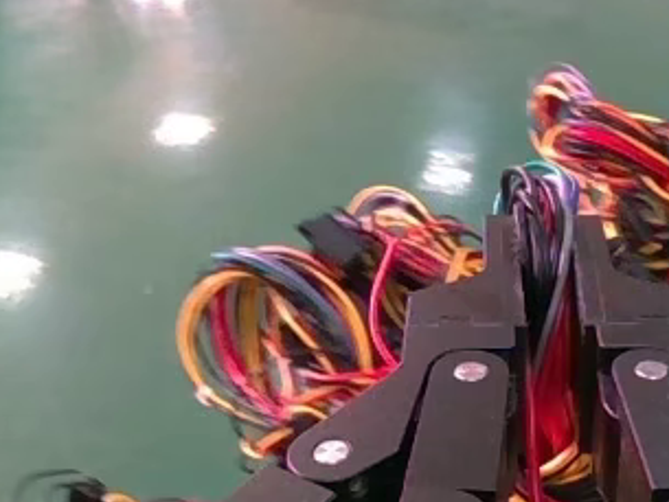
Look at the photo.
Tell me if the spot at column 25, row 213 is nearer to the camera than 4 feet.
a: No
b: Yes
a: No
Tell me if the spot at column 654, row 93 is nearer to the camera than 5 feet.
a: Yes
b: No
b: No
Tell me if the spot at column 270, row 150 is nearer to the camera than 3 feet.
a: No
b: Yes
a: No
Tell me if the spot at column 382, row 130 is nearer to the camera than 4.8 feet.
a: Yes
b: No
b: No
